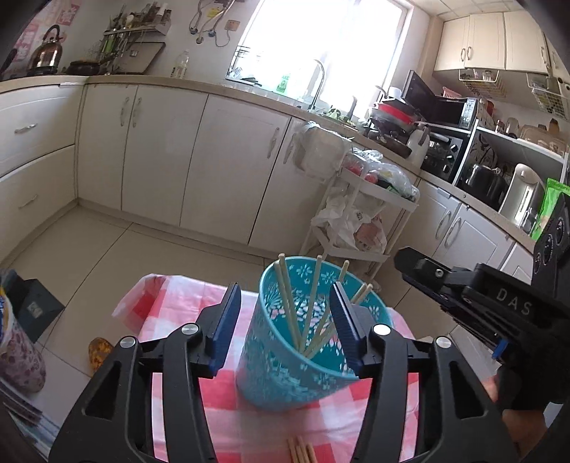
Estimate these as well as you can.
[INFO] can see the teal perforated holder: Yes
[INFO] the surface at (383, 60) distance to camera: 118.3 cm
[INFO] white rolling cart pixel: (380, 193)
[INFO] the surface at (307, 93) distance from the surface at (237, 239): 107.1 cm
